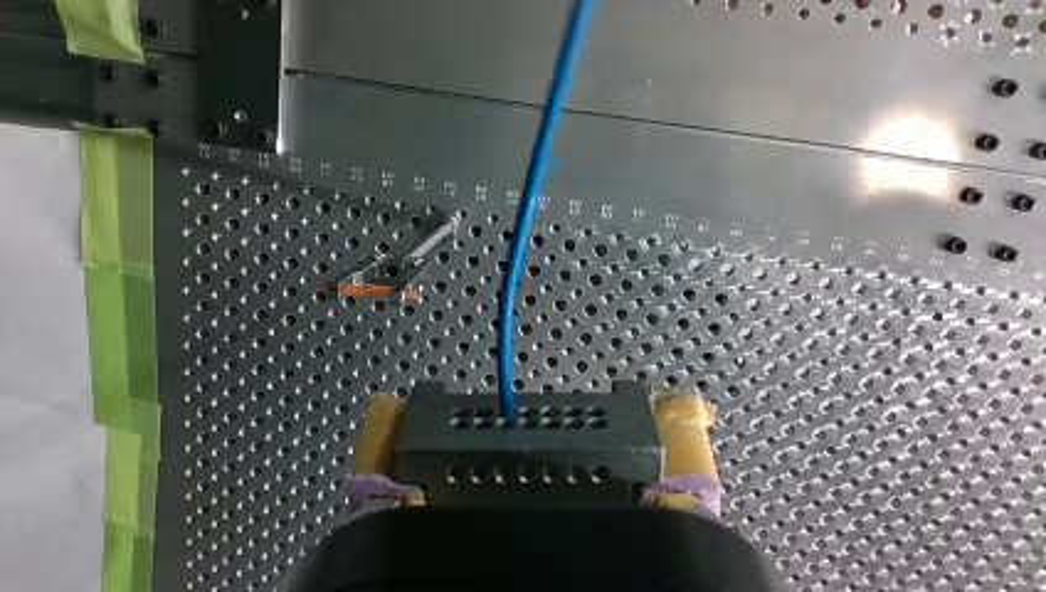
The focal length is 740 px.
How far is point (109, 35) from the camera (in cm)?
45.6
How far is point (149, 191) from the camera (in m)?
0.487
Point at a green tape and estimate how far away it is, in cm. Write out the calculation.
Pixel: (117, 307)
Edges: (92, 358), (156, 356)
Size in pixels = √((156 − 92)² + (358 − 356)²) = 64 px
Real size ≈ 4.8 cm
Depth = focal length × real size ÷ size in pixels = 740 × 4.8 ÷ 64 = 55.5 cm
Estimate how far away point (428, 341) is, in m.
0.498
